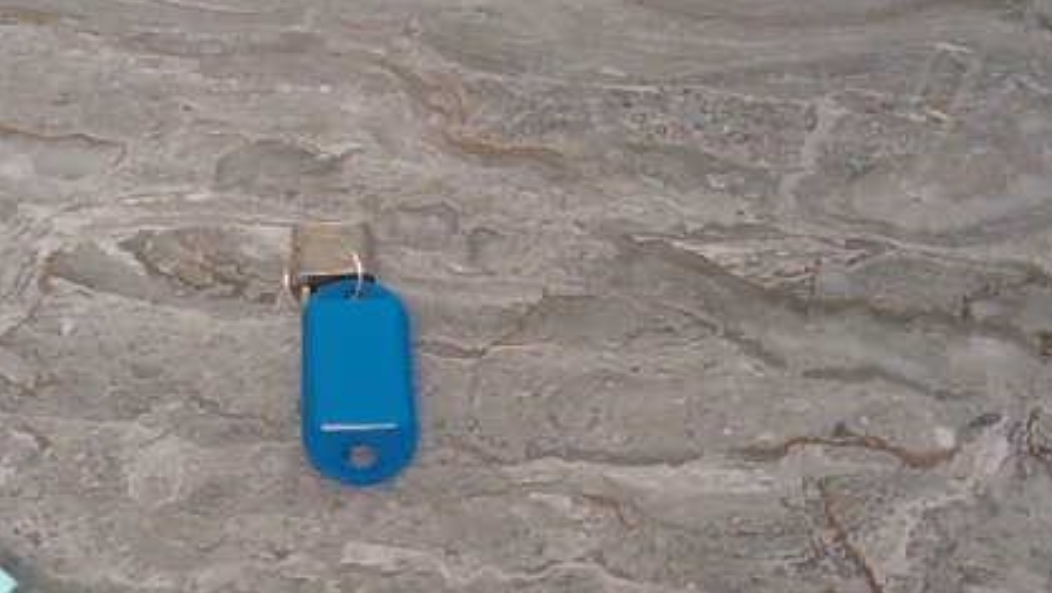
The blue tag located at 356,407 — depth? 18.8 centimeters
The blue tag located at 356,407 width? 2.1 centimeters
